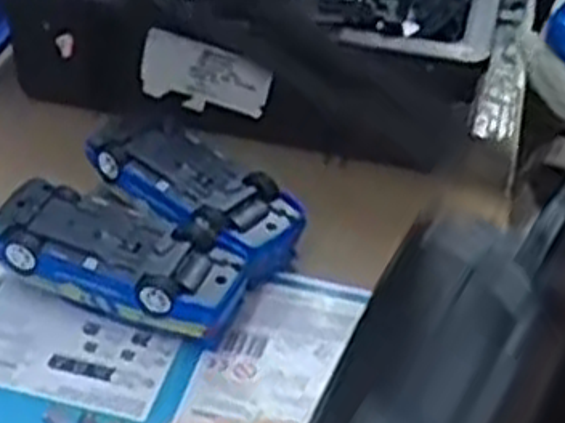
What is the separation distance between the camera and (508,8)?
91.4 centimetres

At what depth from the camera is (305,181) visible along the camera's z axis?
724 millimetres

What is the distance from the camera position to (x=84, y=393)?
53.1 cm

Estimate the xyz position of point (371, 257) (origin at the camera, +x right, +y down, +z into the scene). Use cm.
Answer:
(6.0, 3.1, 75.2)

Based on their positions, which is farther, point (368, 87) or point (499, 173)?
point (499, 173)

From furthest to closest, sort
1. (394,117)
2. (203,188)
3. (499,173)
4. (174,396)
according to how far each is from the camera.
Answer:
(499,173), (394,117), (203,188), (174,396)

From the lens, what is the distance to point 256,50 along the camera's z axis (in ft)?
2.14

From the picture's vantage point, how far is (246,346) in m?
0.56

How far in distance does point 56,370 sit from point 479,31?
1.096 ft

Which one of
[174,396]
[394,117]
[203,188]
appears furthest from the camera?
[394,117]

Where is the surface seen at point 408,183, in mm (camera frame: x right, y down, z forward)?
(80, -18, 706)

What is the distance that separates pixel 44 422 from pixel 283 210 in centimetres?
16.7

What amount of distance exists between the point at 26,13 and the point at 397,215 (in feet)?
0.89

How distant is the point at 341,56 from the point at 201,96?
0.339 ft

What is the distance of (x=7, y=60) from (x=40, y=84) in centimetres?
2.9

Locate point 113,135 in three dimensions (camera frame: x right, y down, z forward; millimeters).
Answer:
(-96, -43, 624)

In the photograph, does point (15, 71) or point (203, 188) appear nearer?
point (203, 188)

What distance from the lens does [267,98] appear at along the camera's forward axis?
68.2cm

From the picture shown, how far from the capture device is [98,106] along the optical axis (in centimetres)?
72.8

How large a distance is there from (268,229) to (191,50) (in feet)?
0.49

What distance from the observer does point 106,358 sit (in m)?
0.55

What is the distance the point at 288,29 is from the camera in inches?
25.16
